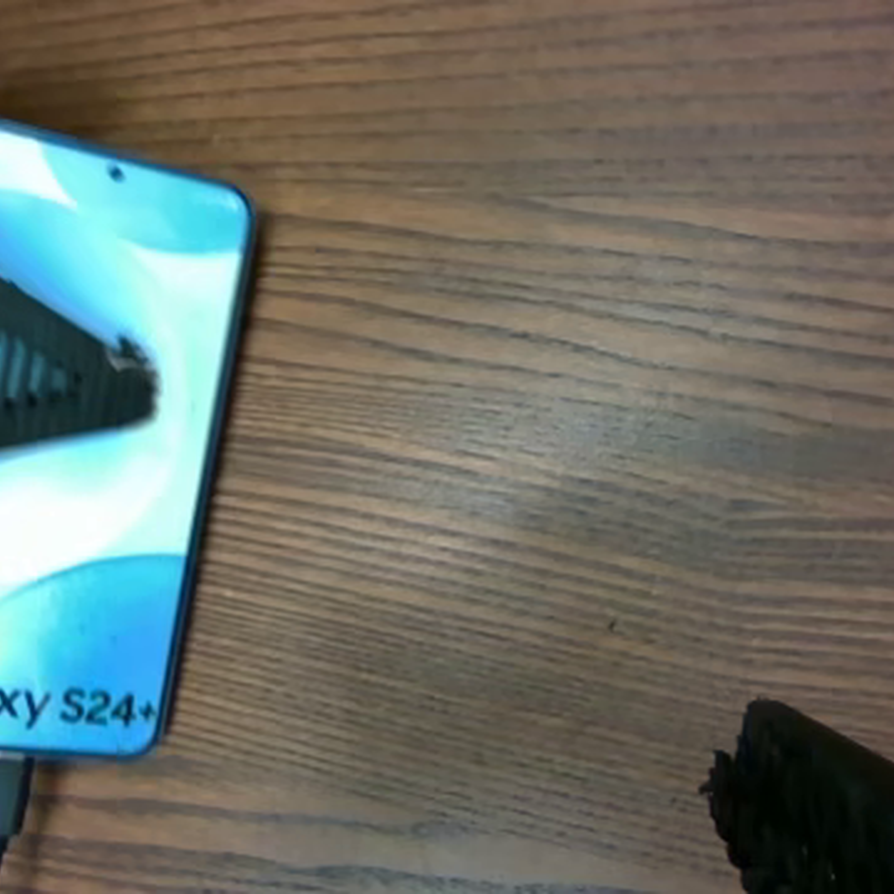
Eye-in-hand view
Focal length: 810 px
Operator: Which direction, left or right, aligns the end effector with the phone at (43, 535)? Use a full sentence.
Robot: Relative to the end effector, the phone at (43, 535) falls on the left.
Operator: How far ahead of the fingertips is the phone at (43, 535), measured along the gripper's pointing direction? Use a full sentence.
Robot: The remaining forward travel before the fingers are even with the phone at (43, 535) is 4.3 in.
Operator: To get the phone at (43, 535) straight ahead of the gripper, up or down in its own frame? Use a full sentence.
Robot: In gripper coordinates, pointing straight at the phone at (43, 535) requires the gripper to move down.
